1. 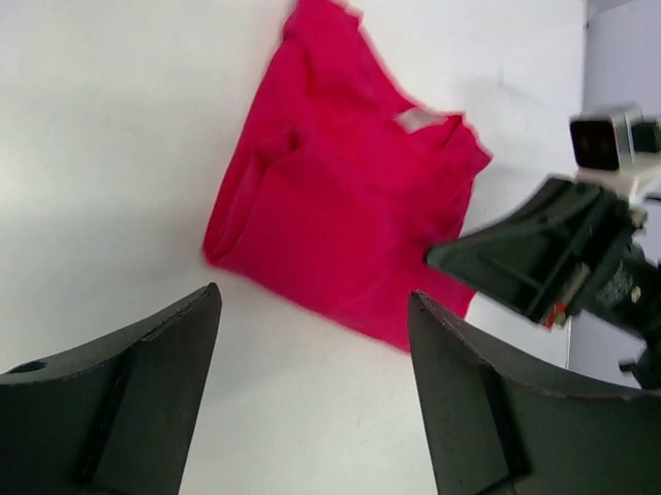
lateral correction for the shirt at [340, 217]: 13 millimeters right
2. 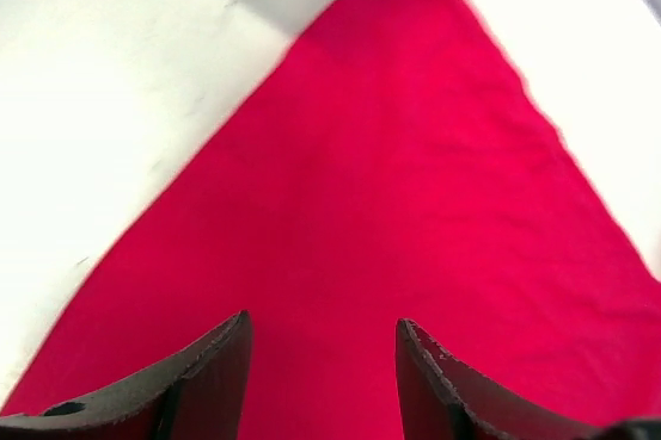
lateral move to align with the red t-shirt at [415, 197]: 55 millimeters right
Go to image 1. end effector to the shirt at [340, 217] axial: 118 millimeters
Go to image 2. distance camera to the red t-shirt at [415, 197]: 325 millimeters
